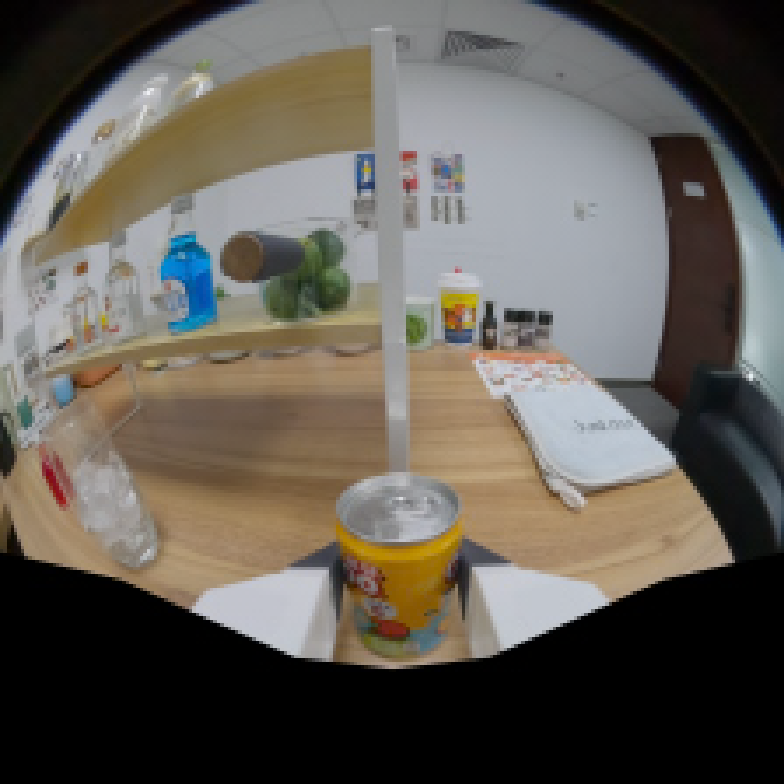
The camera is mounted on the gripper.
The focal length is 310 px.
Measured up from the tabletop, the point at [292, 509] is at 0 inches.
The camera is 8 inches above the tabletop.
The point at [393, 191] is 9 inches above the tabletop.
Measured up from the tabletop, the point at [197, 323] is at 6 inches.
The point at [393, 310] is 7 inches above the tabletop.
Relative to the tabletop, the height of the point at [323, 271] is 7 inches.
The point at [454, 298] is 4 inches above the tabletop.
